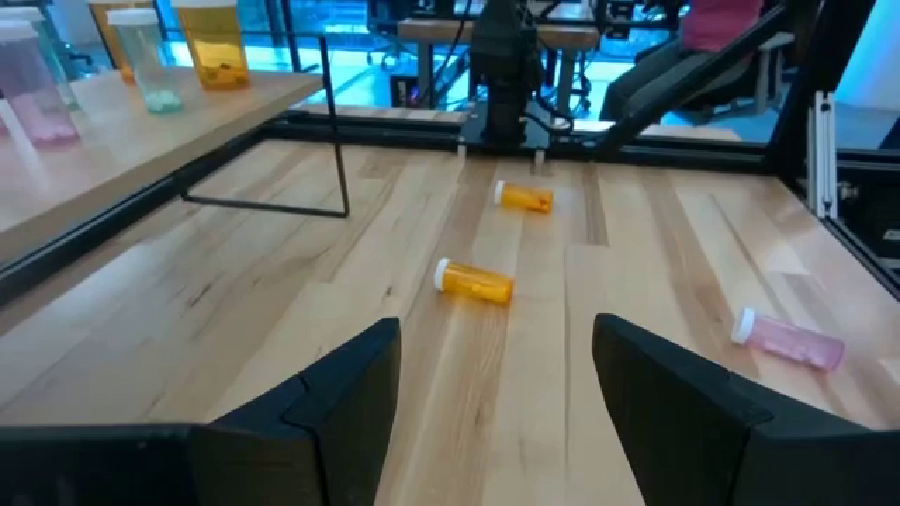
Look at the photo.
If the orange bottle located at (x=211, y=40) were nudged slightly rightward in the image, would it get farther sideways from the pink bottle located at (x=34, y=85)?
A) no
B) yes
B
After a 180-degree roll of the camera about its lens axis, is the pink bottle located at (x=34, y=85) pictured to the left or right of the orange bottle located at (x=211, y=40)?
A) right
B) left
A
